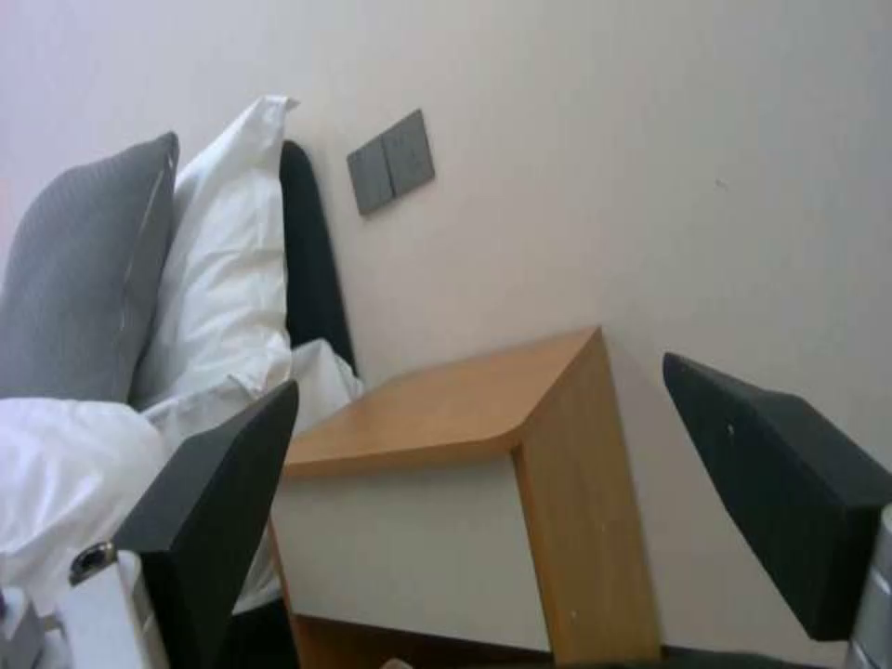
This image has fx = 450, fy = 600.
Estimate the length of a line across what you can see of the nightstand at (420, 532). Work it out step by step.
True size ≈ 49.5 cm
Opposite edges: (278, 560), (632, 491)
Size in pixels = √((632 − 278)² + (560 − 491)²) = 361 px
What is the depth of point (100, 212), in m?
0.68
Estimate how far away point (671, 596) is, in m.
0.68
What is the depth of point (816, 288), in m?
0.52
